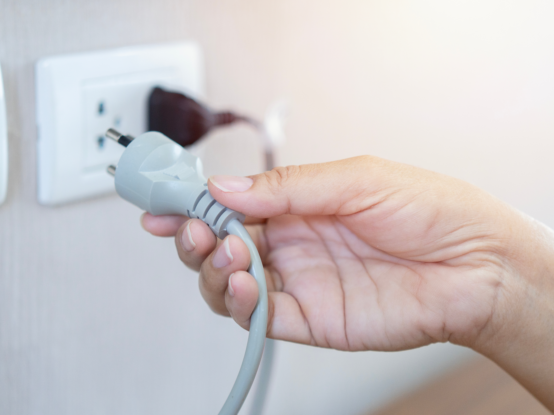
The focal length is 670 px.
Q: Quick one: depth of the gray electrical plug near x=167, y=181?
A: 27.9 centimetres.
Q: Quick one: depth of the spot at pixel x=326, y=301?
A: 34.8 centimetres.
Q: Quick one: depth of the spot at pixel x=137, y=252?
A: 36.0 centimetres.
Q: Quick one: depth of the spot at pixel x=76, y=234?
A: 33.1 centimetres.
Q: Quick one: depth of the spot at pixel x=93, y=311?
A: 34.9 centimetres.
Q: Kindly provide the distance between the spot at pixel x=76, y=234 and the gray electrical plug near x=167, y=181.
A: 7.9 centimetres.
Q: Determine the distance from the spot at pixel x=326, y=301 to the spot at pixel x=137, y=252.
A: 10.5 centimetres.
